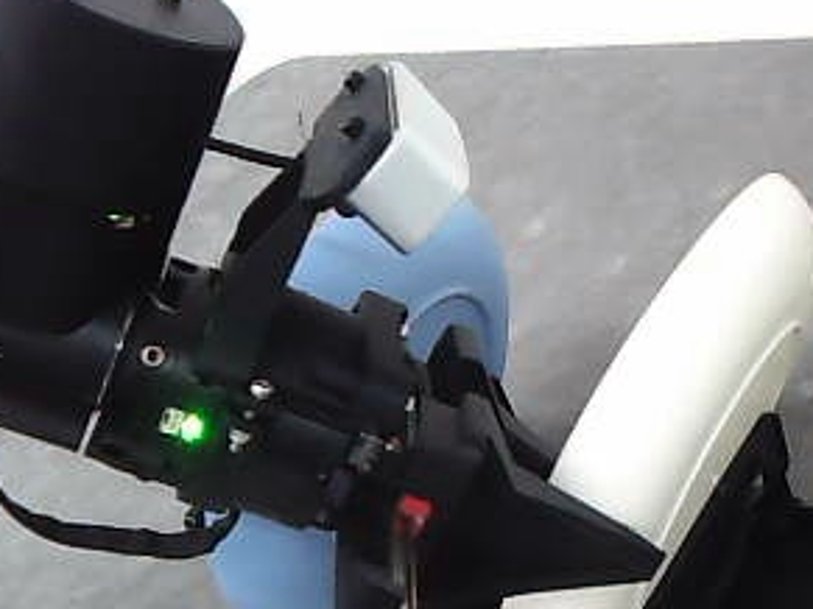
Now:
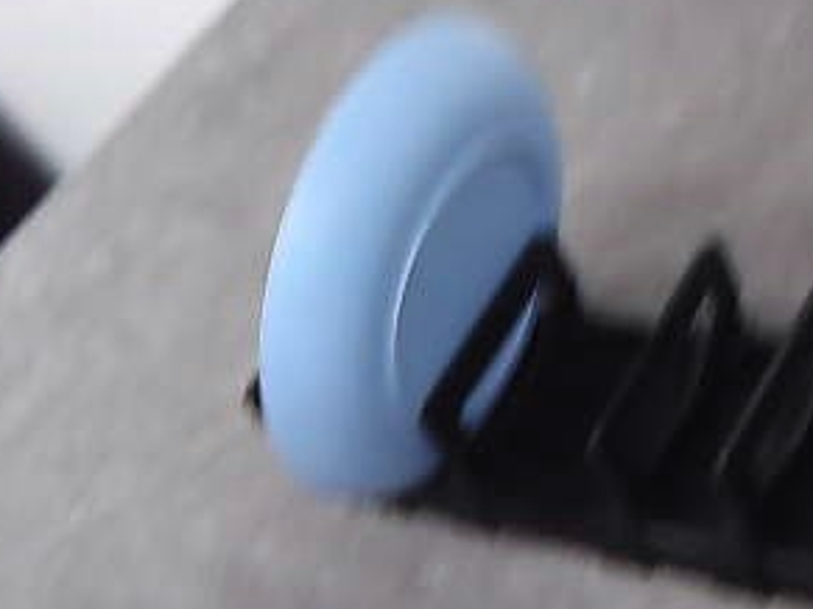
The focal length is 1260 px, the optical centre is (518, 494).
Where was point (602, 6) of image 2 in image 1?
[551, 159]
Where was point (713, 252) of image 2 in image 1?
hidden
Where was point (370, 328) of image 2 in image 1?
hidden
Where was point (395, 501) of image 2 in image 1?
out of view
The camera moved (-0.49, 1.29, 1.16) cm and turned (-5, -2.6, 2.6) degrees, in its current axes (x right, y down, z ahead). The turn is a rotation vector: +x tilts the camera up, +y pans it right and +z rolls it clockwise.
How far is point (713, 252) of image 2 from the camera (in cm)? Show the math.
Same point in image 1: hidden, so can't triangulate
Depth by eye ~ 48.4 cm
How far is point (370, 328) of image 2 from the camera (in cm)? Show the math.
Same point in image 1: hidden, so can't triangulate
Depth by eye ~ 44.0 cm
